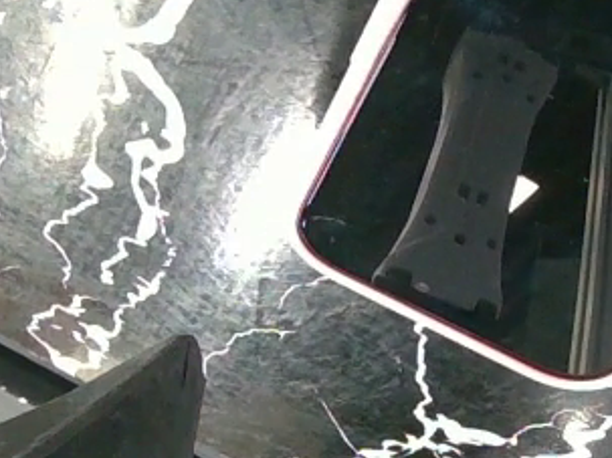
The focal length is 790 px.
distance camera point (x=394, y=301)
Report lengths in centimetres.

Around 17.2 centimetres.

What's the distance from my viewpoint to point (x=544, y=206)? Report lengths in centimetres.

Around 13.7 centimetres.

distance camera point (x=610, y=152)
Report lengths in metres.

Around 0.124 metres.

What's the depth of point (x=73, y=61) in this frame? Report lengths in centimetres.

Around 16.2 centimetres.

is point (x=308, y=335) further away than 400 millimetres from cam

No.

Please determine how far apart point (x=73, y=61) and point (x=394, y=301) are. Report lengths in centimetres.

Around 8.1 centimetres.

